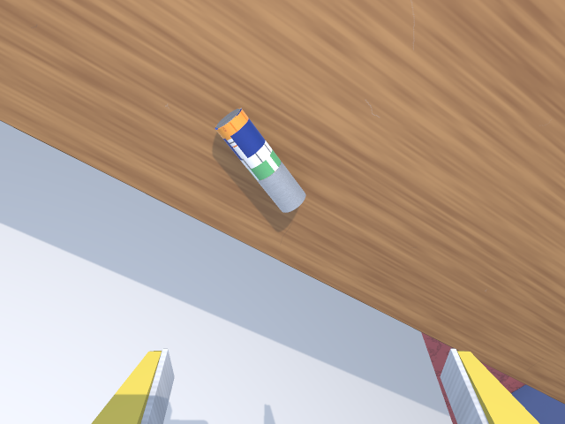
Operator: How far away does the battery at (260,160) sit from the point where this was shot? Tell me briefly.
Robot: Roughly 221 millimeters.
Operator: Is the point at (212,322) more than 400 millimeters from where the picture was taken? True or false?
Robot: true
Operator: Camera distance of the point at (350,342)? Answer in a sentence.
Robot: The depth is 662 millimeters.
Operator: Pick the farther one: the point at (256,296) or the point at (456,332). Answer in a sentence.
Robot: The point at (256,296) sits farther back.
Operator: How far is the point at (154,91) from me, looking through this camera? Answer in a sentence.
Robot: It's about 218 millimeters away.
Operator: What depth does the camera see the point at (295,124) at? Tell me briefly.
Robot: Depth: 227 millimeters.
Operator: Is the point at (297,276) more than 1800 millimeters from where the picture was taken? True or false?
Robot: false
